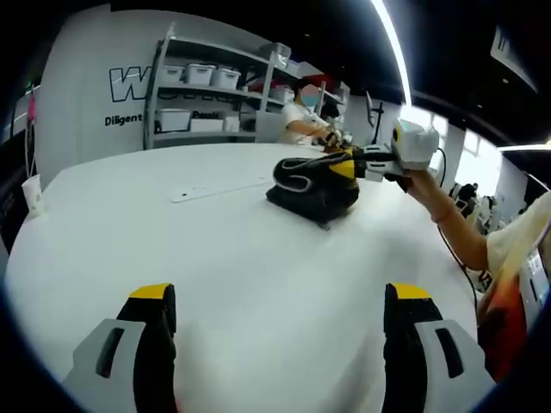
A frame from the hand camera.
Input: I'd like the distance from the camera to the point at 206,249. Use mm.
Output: About 215 millimeters
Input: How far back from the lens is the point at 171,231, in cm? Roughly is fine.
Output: About 23 centimeters
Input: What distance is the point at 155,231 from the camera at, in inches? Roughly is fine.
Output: About 9 inches
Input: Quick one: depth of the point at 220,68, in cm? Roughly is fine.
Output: About 203 centimeters
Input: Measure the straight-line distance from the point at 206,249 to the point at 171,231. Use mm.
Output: About 66 millimeters
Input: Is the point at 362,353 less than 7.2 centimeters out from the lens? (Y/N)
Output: N
